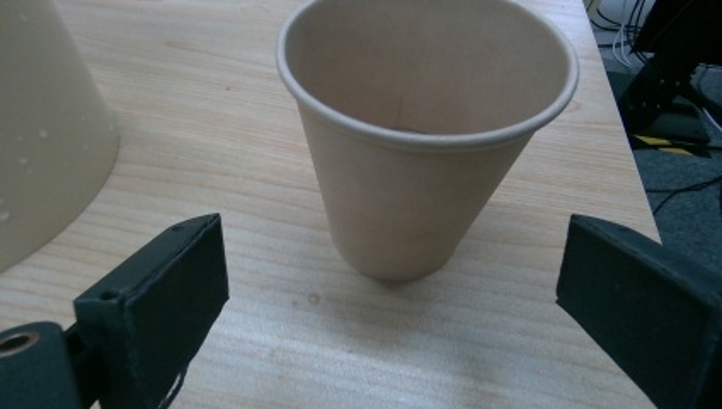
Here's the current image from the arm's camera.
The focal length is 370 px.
How far into the scene is the cream container @ (43, 137), counting from the camera (inches)?
Answer:
5.3 inches
How far into the scene is pixel (651, 232), counting from the camera (inches)?
Answer:
6.2 inches
How far into the scene is pixel (217, 346), counting from the camera (inches)?
Answer:
5.0 inches
